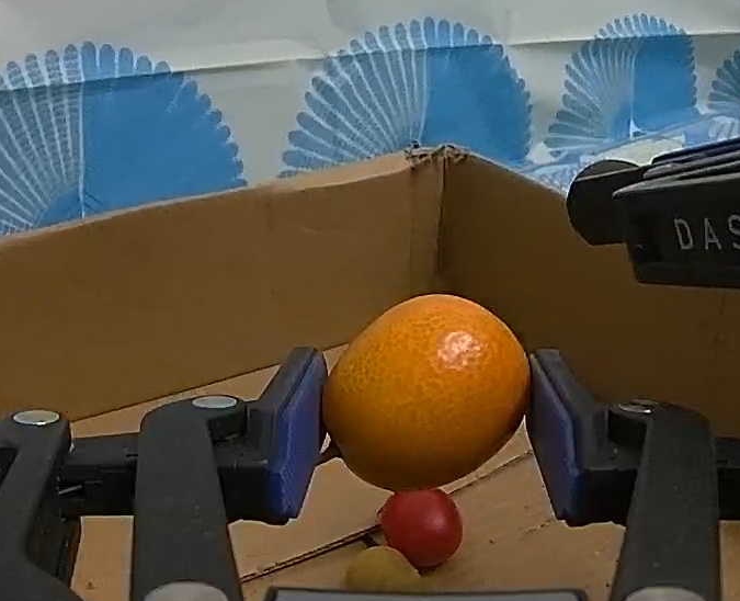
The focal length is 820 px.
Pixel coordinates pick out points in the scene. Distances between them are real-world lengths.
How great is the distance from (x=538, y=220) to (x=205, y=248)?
0.166 metres

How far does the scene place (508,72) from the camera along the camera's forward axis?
75.1 centimetres

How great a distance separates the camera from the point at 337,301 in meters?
0.451

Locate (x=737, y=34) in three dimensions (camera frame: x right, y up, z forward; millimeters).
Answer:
(472, 332, 934)

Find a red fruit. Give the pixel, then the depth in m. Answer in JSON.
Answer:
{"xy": [422, 526], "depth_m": 0.311}

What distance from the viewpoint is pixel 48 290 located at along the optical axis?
361 millimetres

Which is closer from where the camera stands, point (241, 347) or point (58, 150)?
point (241, 347)

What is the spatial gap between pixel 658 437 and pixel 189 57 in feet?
1.845

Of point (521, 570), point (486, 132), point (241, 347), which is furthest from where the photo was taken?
point (486, 132)

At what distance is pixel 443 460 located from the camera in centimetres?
13.4

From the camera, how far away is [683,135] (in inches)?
33.71

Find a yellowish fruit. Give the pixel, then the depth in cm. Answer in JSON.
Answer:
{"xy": [380, 568], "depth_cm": 29.4}

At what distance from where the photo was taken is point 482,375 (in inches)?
5.30

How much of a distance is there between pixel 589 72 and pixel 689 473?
2.605 ft

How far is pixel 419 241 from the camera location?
0.462 metres

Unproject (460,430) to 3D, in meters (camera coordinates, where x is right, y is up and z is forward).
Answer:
(0.015, -0.022, 0.133)

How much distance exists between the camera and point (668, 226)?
0.469 ft

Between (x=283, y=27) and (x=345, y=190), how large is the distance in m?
0.269

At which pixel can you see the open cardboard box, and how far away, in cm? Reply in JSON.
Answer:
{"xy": [192, 261], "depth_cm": 39.5}

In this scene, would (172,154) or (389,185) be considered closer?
(389,185)
